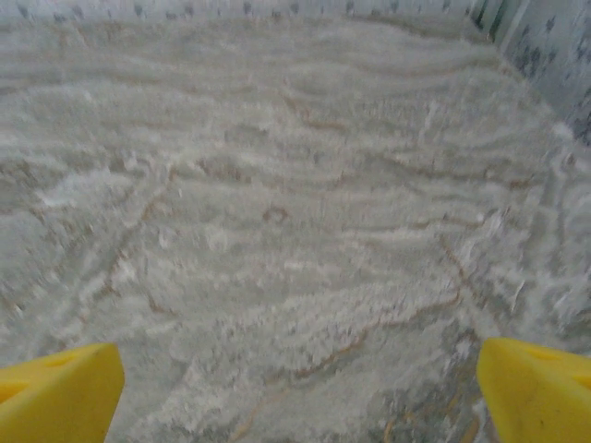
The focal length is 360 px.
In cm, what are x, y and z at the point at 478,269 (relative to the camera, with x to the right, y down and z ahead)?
(9.7, 2.6, 19.2)

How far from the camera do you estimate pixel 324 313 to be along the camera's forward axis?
0.18 m

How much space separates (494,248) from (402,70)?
185 mm

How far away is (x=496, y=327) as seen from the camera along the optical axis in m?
0.17

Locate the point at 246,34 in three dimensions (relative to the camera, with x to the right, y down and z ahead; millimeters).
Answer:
(-49, -178, 343)

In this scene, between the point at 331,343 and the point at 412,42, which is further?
the point at 412,42

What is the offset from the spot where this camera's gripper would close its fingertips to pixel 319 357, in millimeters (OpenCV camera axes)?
(9, 27, 71)

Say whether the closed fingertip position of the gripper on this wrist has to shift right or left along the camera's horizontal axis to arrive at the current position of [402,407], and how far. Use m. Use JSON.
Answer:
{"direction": "right", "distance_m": 0.043}

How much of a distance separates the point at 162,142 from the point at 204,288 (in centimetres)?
12.0

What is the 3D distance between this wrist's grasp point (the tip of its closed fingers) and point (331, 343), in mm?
79

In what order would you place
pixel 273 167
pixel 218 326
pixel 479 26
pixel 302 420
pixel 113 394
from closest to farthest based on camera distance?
pixel 113 394
pixel 302 420
pixel 218 326
pixel 273 167
pixel 479 26

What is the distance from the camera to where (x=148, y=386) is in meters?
0.15

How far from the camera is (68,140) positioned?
0.25m

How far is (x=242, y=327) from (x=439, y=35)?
339mm

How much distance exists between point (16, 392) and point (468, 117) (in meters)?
0.30

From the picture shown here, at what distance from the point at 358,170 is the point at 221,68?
0.522 ft

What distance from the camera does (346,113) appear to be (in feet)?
0.90

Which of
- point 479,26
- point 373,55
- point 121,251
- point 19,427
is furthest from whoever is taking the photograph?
point 479,26

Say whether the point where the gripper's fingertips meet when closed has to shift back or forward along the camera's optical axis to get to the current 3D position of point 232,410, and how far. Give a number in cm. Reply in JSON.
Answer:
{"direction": "forward", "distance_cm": 5.7}

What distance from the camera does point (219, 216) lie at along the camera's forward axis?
213 millimetres

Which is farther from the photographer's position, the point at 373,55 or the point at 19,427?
the point at 373,55

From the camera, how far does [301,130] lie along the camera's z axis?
0.26m

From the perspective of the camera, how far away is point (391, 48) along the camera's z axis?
335 mm

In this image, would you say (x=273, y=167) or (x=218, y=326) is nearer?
(x=218, y=326)

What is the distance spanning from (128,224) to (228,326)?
0.09m

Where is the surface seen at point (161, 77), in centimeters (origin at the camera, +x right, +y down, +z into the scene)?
(-11.3, -11.9, 29.8)

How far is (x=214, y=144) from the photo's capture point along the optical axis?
0.824 feet
